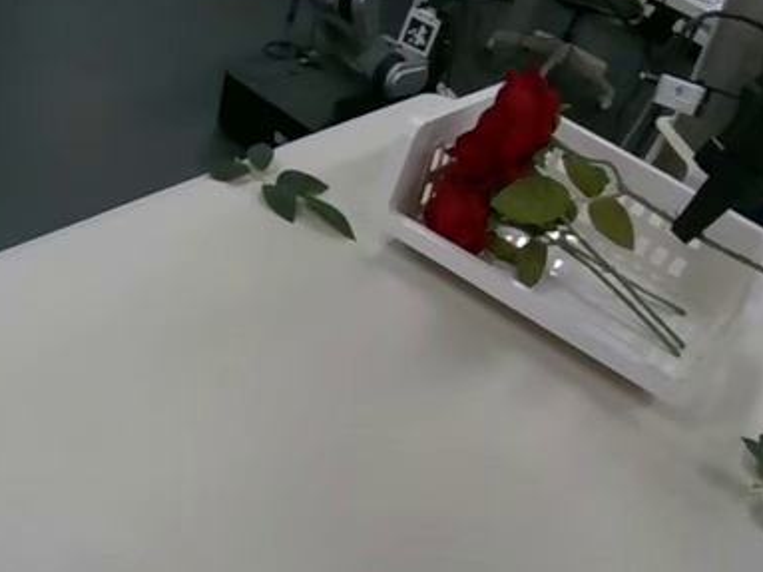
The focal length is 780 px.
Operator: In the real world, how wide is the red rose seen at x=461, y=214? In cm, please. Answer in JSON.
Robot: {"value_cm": 6.1}
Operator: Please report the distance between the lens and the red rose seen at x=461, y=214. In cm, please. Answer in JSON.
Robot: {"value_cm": 75.0}
